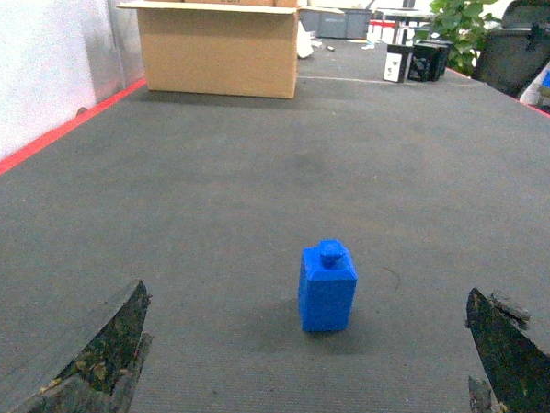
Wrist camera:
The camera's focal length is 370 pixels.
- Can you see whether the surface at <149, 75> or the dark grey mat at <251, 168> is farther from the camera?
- The surface at <149, 75> lies farther out.
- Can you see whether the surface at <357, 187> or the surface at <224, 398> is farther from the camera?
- The surface at <357, 187> lies farther out.
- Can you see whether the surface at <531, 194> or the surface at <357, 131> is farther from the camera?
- The surface at <357, 131> lies farther out.
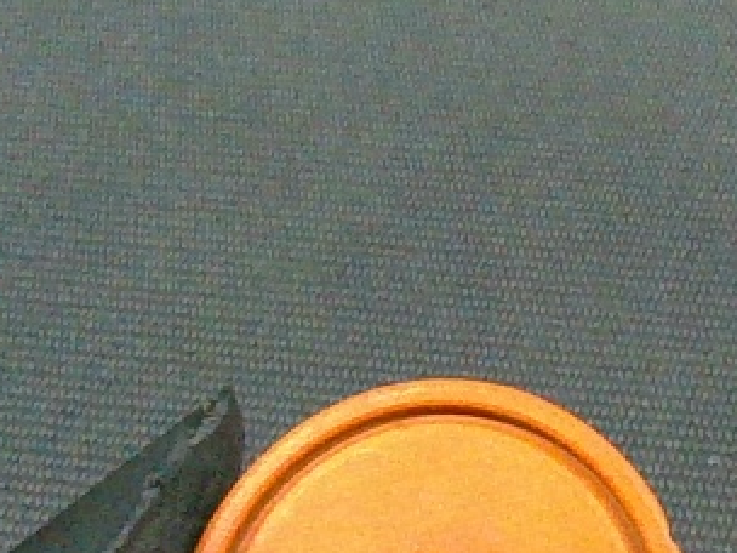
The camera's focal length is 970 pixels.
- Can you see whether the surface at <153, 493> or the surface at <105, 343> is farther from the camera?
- The surface at <105, 343> lies farther out.
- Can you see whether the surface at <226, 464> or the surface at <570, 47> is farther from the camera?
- The surface at <570, 47> lies farther out.
